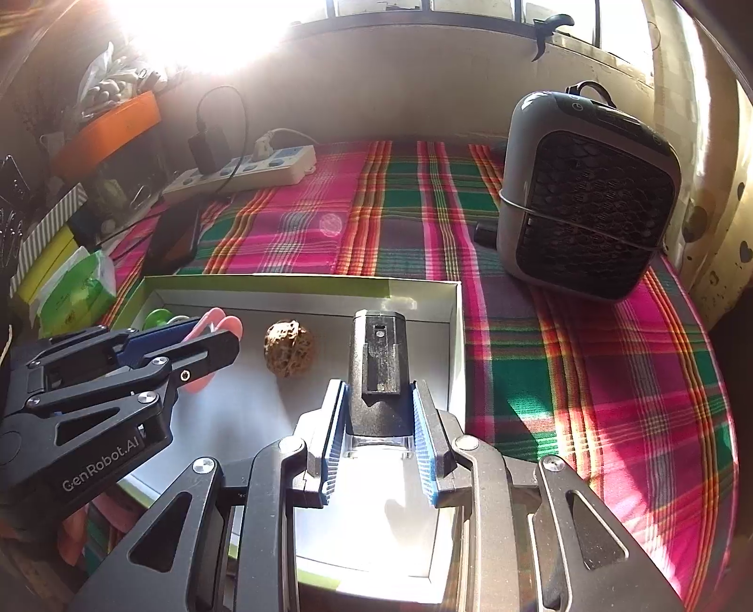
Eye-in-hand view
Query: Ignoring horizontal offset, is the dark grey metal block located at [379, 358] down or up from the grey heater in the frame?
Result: down
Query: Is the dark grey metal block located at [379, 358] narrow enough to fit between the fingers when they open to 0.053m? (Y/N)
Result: Y
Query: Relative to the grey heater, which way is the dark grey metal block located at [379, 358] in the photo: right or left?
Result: left
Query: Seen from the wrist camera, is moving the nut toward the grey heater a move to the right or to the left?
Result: right
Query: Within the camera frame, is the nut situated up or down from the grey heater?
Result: down
